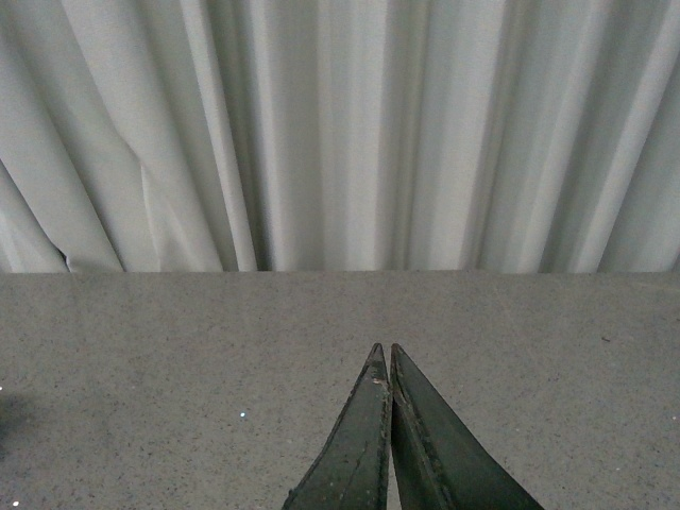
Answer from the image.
(1) From the camera's point of view, is the surface at x=550, y=440 or the surface at x=194, y=311 farther away?
Solution: surface at x=194, y=311
(2) If you measured from the camera, would the surface at x=254, y=389 or the surface at x=243, y=104 be closer?
Solution: surface at x=254, y=389
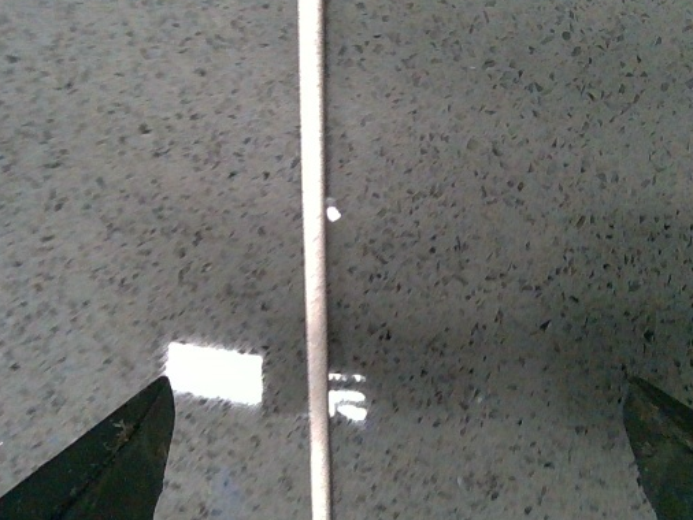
(3) If you measured from the camera, would the surface at x=655, y=409 or the surface at x=653, y=89 be closer?
Solution: surface at x=655, y=409
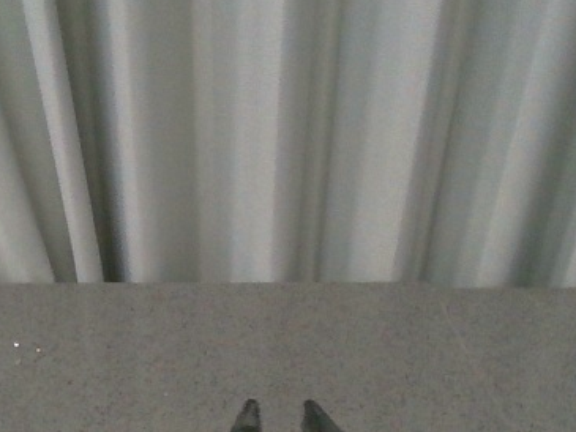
(4) If you measured from the camera, would the surface at x=325, y=396 or the surface at x=164, y=46 be closer?
Solution: surface at x=325, y=396
